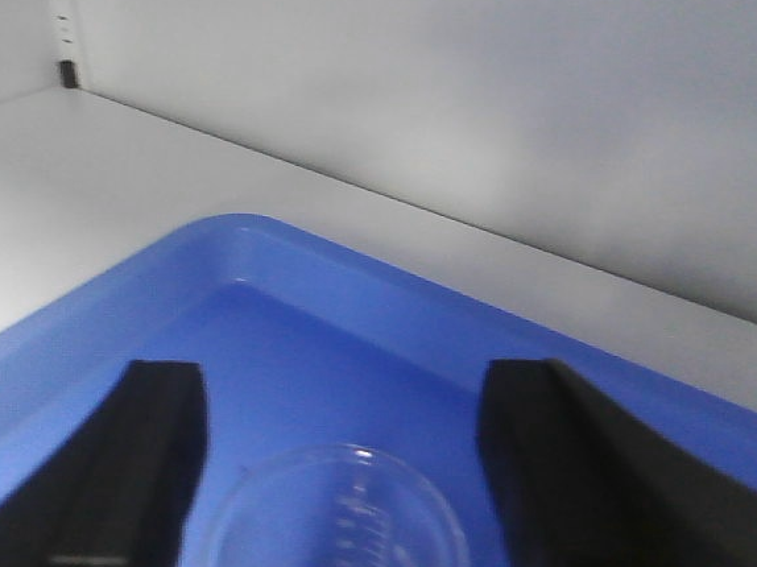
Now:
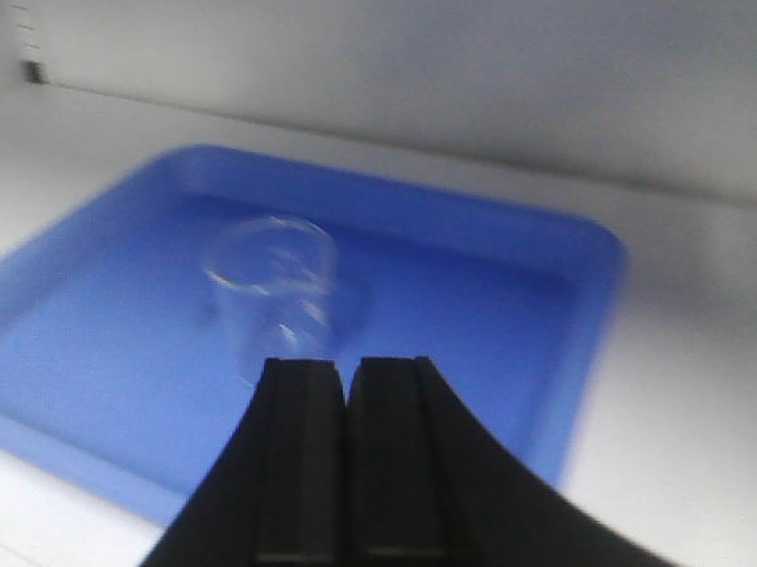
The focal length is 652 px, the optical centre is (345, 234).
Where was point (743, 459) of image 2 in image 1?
out of view
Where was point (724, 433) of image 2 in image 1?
out of view
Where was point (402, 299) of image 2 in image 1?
hidden
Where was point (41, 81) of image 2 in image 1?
[72, 83]
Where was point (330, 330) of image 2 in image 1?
out of view
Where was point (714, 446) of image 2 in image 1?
out of view
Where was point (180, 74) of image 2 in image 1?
[238, 102]
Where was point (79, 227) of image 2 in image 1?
[54, 340]
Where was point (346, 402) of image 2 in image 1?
on the gripper
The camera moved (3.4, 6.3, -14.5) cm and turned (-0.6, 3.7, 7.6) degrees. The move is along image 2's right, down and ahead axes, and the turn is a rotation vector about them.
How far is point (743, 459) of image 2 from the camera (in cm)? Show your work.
Match in image 1: out of view, so can't triangulate
Depth by eye ≈ 29.7 cm
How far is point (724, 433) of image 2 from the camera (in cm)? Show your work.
Match in image 1: out of view, so can't triangulate
Depth by eye ≈ 30.9 cm
